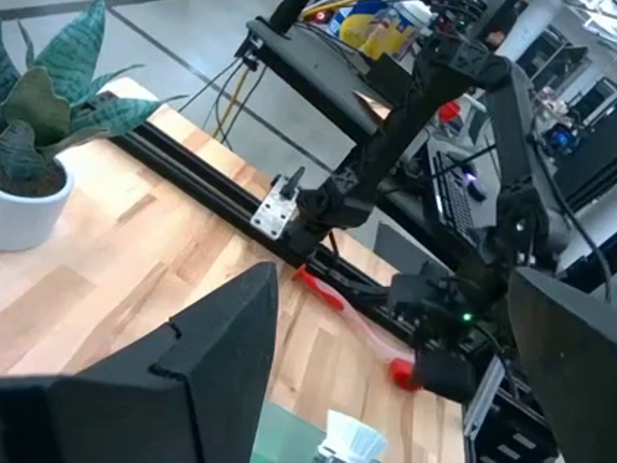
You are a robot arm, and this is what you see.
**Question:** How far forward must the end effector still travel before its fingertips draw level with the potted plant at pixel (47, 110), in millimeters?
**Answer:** 306 millimeters.

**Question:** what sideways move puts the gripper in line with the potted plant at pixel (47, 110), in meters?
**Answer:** 0.274 meters left.

